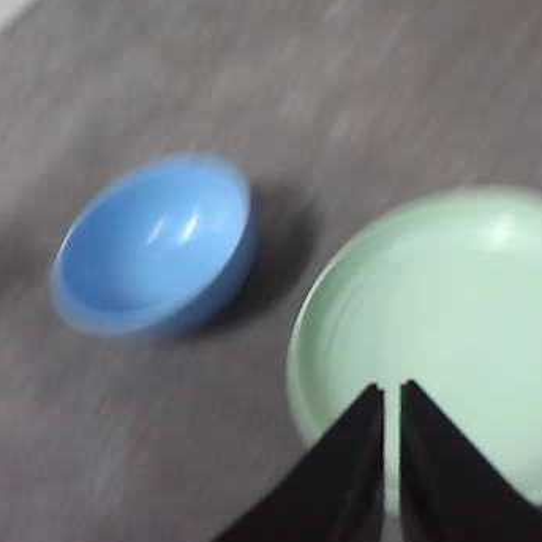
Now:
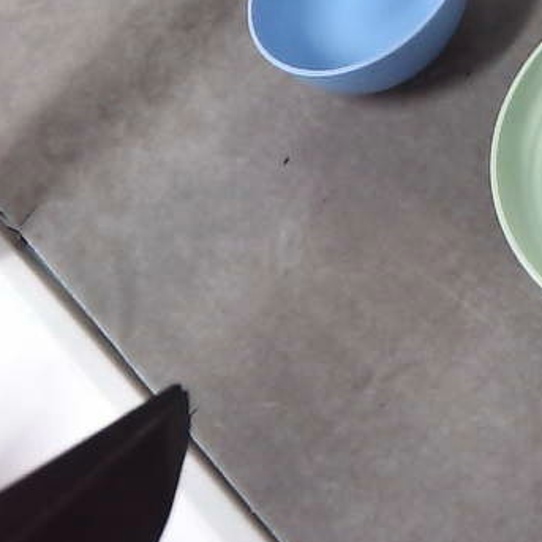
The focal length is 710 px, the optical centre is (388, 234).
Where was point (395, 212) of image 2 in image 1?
[211, 435]
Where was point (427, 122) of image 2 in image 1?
[233, 351]
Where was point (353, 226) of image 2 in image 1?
[172, 456]
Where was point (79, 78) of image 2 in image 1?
out of view
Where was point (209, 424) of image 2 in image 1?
out of view
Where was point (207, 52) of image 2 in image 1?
[18, 316]
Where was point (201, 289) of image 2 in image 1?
out of view
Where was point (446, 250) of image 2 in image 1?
[261, 462]
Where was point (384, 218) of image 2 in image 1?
[201, 443]
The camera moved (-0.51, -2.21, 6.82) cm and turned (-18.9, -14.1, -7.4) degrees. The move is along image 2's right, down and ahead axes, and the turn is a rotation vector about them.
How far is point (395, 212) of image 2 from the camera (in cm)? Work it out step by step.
Same point in image 1: (211, 435)
Lens distortion: small
Corrected for the turn = (211, 435) rotated by (18.9, 14.1, 7.4) degrees = (385, 181)
Parallax in y = 181 - 212 = -31 px
Pixels from centre = 181 - 234 = -53 px
Depth = (focal length * move down - pixels from centre * move ahead) / parallax = (710 * (-2.21) - (-53) * 6.82) / (-31) = (-1569.1 - (-361.46)) / (-31) = -1207.64 / (-31) = 39.0 cm
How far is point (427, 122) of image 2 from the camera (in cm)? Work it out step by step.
Same point in image 1: (233, 351)
Lens distortion: small
Corrected for the turn = (233, 351) rotated by (18.9, 14.1, 7.4) degrees = (413, 105)
Parallax in y = 105 - 122 = -17 px
Pixels from centre = 105 - 234 = -129 px
Depth = (focal length * move down - pixels from centre * move ahead) / parallax = (710 * (-2.21) - (-129) * 6.82) / (-17) = (-1569.1 - (-879.78)) / (-17) = -689.32 / (-17) = 40.5 cm
